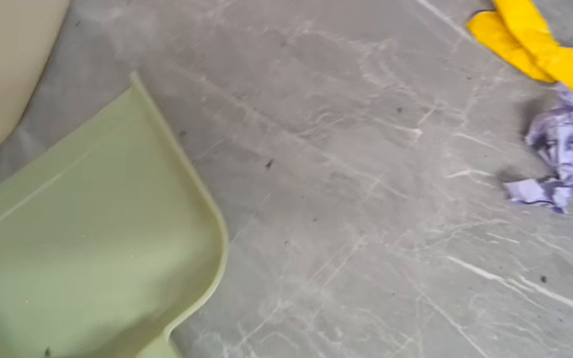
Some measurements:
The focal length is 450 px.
Input: depth from camera for point (477, 342)
Answer in centimeters. No need to be exact. Leave out the unit.
Output: 24
Input: What is the depth value of point (80, 123), in centimeters? No need to be exact. Leave out the unit.
Output: 25
Input: What's the depth of point (365, 169) in this frame, in centimeters? No need to be exact. Leave out the unit.
Output: 25
